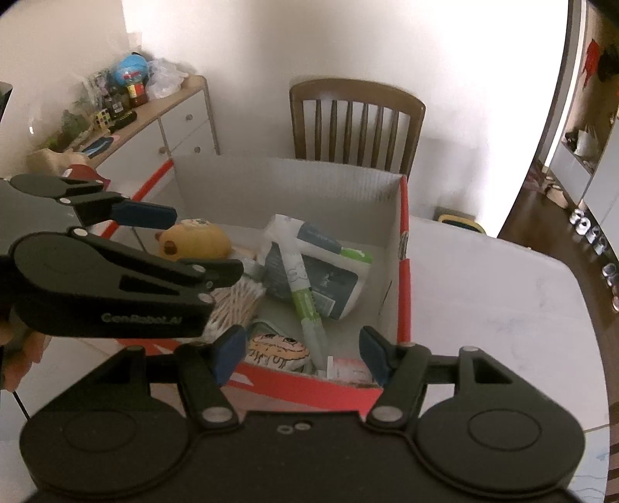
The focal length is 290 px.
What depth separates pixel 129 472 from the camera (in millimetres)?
34

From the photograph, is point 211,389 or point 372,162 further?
point 372,162

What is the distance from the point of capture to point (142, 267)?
11.5 cm

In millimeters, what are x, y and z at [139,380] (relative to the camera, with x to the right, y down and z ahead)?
(-46, 32, 66)

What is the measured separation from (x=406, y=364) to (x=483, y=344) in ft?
0.799

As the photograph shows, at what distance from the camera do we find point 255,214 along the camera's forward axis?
35.0 cm

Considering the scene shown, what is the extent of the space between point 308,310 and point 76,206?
19.4 cm

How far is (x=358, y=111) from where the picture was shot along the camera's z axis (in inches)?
34.46

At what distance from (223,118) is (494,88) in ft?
3.297

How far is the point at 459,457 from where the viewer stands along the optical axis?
3.9 cm

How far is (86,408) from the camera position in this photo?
4.7cm

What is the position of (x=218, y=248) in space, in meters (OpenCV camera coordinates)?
(-0.081, -0.015, 0.262)

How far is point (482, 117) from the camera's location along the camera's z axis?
0.760 metres

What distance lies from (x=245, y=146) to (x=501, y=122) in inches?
39.10

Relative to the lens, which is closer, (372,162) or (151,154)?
(151,154)

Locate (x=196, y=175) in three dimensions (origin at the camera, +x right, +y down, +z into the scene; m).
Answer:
(-0.130, -0.109, 0.321)

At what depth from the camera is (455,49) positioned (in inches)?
24.19

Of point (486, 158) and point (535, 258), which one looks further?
point (486, 158)

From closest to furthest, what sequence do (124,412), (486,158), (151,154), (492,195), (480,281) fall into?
(124,412)
(480,281)
(151,154)
(486,158)
(492,195)

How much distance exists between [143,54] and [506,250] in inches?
52.30

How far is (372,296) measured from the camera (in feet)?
0.985

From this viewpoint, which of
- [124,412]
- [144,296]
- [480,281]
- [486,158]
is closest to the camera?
[124,412]

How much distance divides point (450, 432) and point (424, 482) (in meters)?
0.015
